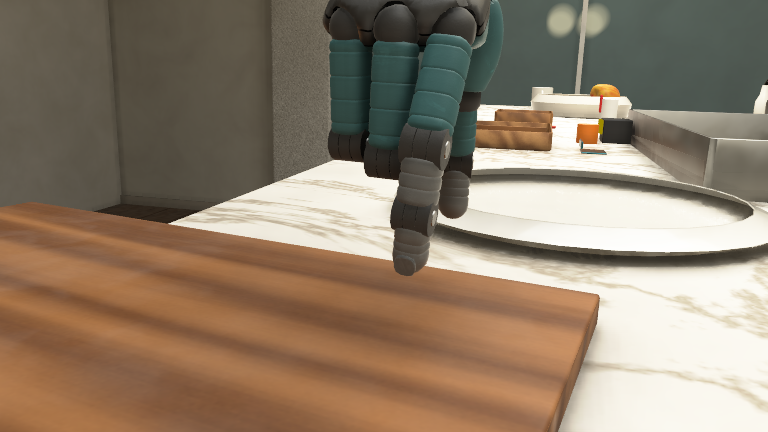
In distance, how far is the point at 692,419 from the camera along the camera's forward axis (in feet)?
0.798

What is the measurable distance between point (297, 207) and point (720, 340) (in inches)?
15.58

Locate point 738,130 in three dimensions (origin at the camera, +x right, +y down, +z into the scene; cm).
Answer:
(76.7, -18.5, 133.0)

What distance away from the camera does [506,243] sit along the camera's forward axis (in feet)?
1.625

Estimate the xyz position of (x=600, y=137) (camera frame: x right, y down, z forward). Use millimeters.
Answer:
(477, -173, 1356)

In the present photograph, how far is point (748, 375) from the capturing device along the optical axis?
28.1 centimetres

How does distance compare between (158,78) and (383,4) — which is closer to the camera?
(383,4)

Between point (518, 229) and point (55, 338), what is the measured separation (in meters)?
0.324

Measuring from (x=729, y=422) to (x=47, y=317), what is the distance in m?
0.294

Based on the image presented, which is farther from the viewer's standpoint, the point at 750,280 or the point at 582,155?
the point at 582,155

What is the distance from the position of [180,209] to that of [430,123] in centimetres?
494.5

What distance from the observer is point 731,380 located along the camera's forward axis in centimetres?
27.6

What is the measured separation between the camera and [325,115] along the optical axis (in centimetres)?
426.1

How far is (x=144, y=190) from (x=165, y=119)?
622 mm

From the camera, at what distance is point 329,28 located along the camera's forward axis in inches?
9.37

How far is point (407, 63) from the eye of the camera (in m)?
0.225

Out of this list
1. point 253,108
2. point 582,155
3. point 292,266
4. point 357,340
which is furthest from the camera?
point 253,108

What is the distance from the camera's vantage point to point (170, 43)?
15.263 feet

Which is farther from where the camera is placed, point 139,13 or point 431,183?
point 139,13

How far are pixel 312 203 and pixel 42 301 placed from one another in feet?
1.137

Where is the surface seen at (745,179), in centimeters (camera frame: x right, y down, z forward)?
(41.0, -4.1, 69.7)

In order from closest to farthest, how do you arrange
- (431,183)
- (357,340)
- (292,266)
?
(431,183), (357,340), (292,266)

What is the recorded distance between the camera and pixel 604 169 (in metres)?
0.925
